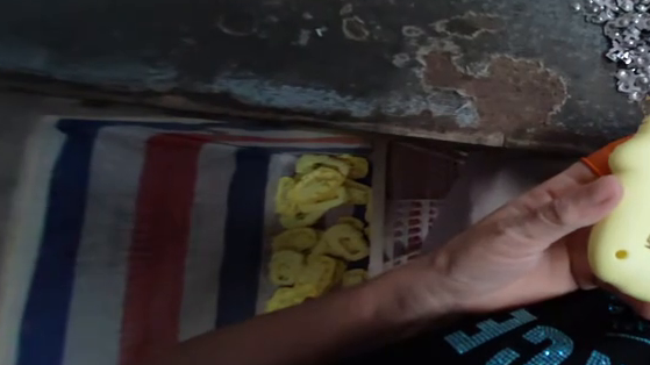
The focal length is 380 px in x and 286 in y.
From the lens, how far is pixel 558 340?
0.450ft

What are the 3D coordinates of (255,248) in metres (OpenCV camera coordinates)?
(-0.137, 0.195, 1.139)

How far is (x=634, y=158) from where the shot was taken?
0.119 m

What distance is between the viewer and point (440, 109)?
0.811 feet

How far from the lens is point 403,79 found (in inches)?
10.30

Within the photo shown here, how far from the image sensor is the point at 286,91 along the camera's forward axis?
30.2 centimetres

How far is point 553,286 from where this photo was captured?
0.171 m

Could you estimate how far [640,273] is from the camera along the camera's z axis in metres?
0.105

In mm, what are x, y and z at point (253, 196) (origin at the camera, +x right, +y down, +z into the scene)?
(-140, 42, 1130)

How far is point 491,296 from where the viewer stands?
17.8cm

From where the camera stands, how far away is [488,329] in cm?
16.0

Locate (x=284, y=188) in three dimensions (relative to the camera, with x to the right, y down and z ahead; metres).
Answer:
(-0.086, 0.018, 1.129)
